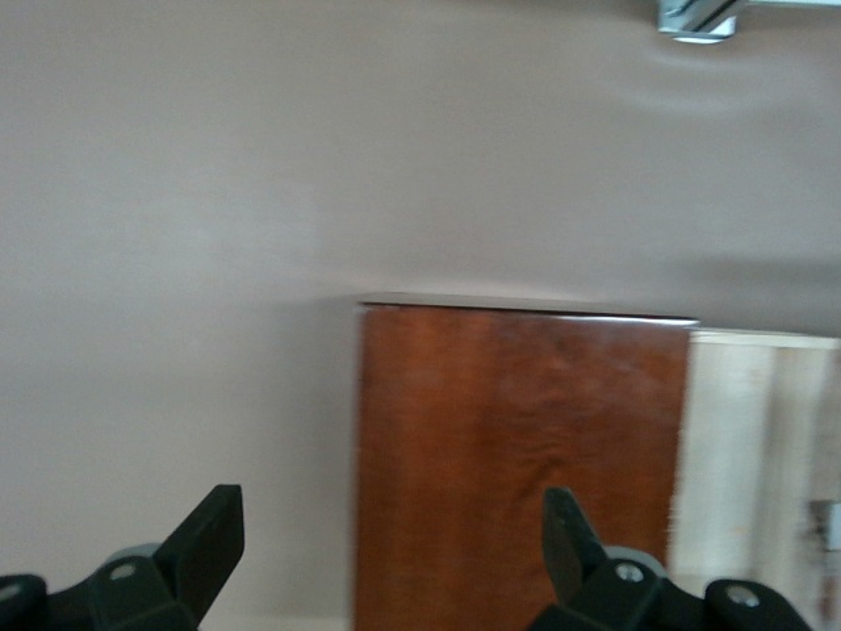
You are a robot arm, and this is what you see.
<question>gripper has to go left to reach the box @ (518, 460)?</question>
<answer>no</answer>
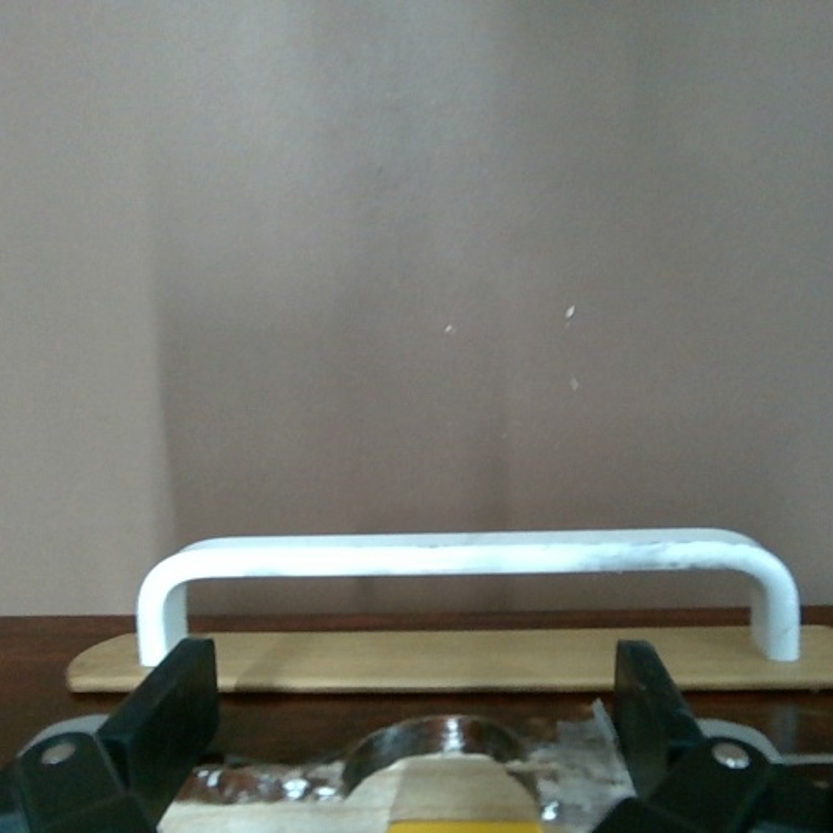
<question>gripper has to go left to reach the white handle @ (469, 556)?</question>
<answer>no</answer>
